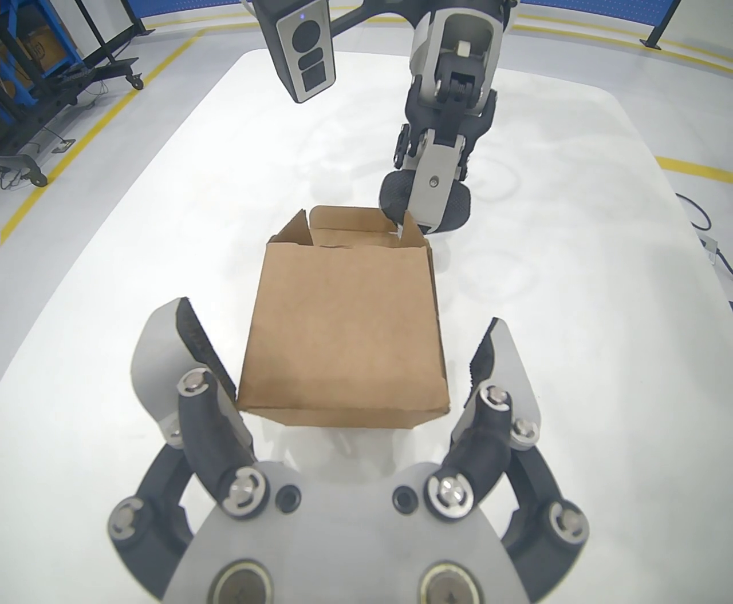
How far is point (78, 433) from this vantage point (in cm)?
16.9

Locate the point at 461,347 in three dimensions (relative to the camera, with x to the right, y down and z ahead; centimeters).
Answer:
(8.0, 2.9, 19.7)

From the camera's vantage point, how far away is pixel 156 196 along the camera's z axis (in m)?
0.272

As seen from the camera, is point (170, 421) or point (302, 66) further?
point (302, 66)

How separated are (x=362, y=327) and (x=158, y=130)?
2004 millimetres

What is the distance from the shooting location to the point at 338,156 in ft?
0.976

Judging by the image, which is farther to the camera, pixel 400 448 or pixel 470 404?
pixel 400 448

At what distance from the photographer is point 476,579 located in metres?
0.046

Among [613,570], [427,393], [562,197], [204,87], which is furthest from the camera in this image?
[204,87]

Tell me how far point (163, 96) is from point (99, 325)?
2.238 m

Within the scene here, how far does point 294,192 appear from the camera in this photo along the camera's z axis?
27.2cm

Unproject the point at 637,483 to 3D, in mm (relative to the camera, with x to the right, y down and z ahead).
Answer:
(179, 110, 152)

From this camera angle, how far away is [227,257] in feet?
0.774

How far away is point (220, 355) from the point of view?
7.68 inches

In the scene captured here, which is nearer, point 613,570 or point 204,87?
point 613,570

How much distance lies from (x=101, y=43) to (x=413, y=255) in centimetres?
338.1

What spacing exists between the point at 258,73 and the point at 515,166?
0.386 m

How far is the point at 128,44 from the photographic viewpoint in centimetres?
226.1

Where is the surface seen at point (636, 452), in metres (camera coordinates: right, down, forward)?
(0.185, 0.094, 0.161)

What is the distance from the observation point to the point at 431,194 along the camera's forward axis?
0.153m

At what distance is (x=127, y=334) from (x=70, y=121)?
255.0 centimetres

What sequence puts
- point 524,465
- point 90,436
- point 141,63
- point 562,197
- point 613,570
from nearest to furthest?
point 524,465
point 613,570
point 90,436
point 562,197
point 141,63

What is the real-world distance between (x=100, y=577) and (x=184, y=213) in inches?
10.88
